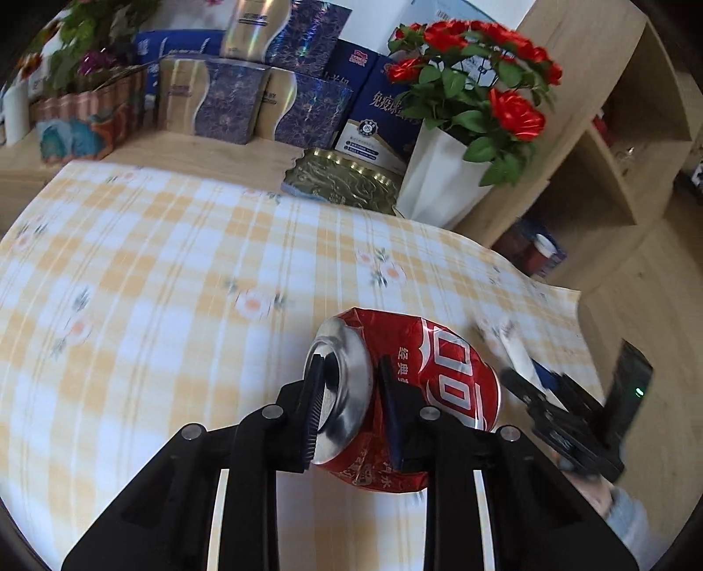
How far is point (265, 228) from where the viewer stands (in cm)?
29.2

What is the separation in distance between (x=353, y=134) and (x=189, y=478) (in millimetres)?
647

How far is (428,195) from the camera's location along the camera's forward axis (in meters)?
0.428

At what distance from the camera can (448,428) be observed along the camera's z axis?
0.224ft

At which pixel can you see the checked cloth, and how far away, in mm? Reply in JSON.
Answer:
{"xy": [175, 263], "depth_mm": 217}

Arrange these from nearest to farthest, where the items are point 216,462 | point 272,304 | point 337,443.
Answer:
point 216,462 → point 337,443 → point 272,304

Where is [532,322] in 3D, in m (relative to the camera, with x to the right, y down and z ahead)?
(0.349, 0.058, 0.430)

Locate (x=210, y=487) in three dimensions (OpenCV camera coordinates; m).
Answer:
(-0.039, 0.055, 0.053)

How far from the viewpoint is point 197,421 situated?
0.501 feet

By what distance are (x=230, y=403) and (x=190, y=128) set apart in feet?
1.713

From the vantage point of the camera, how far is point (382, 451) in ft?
0.325

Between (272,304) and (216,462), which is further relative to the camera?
(272,304)

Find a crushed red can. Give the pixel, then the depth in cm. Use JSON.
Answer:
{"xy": [404, 338], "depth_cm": 13.2}

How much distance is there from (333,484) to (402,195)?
0.465 metres

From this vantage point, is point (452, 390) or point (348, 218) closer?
point (452, 390)

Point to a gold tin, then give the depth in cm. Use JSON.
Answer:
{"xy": [346, 180], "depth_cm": 50.1}

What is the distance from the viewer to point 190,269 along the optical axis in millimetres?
221

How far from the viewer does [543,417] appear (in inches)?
6.48

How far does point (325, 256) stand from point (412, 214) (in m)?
0.240

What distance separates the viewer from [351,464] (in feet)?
0.325
